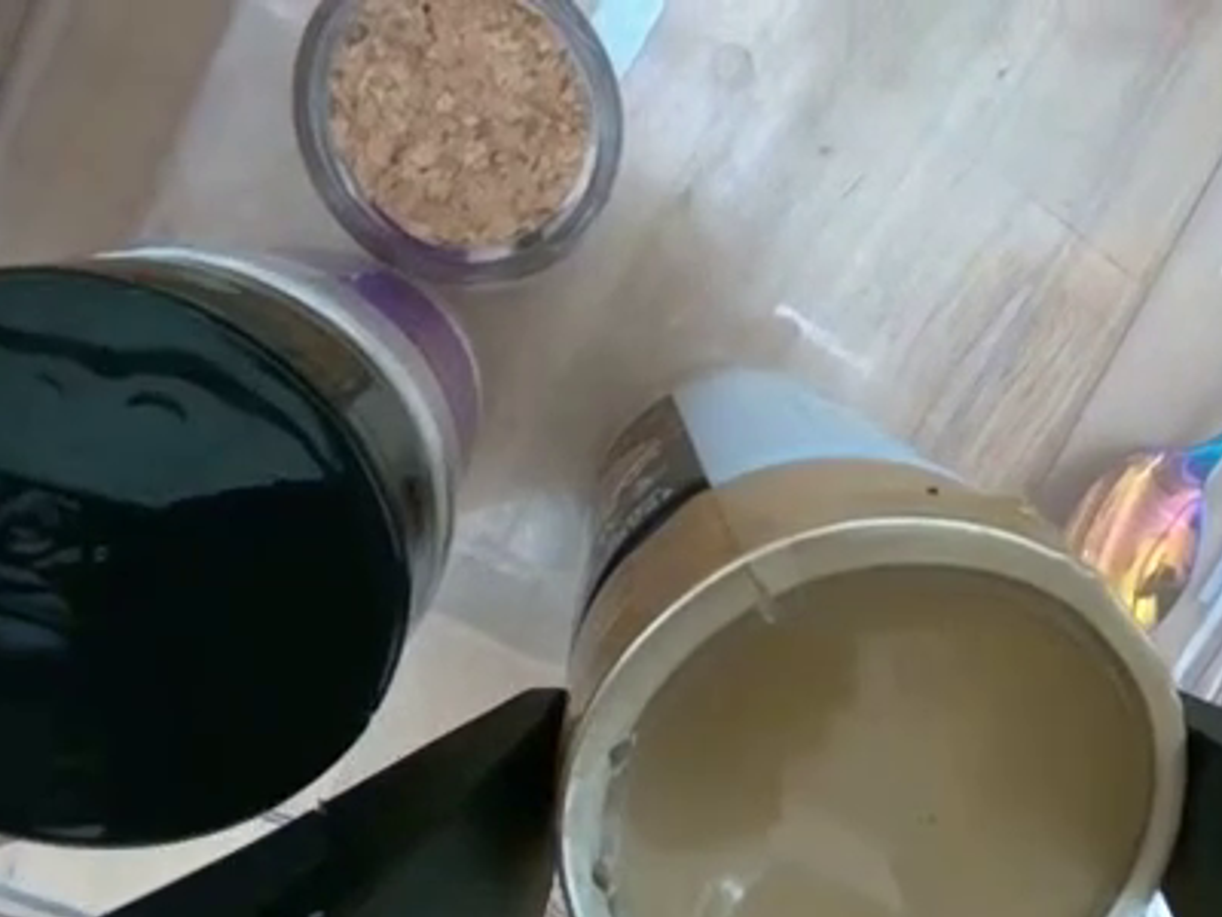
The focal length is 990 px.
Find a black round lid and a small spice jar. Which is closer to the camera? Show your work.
Black round lid: at (87, 579), depth ≈ 7.0 cm
Small spice jar: at (453, 90), depth ≈ 11.2 cm
Compare the depths: 7.0 < 11.2
Closer: black round lid
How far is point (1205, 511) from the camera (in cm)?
22.1
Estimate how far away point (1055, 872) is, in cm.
10.0
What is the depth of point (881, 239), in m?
0.189
